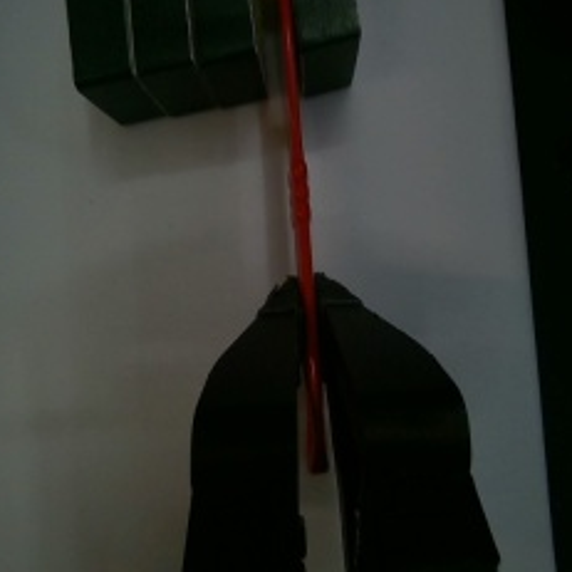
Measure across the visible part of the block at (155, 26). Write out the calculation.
Physical size: about 2.0 cm
Edges: (131, 32), (189, 20)
Apparent size = sqrt((189 - 131)^2 + (32 - 20)^2) = 59 px
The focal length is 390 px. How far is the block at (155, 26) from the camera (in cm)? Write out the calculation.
Depth = focal length * physical size / apparent size = 390 * 2.0 / 59 = 13.2 cm
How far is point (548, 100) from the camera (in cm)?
15.6
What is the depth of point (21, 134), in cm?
17.1
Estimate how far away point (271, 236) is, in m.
0.16
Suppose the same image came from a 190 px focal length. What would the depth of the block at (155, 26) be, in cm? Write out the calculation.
Depth = focal length * physical size / apparent size = 190 * 2.0 / 59 = 6.4 cm
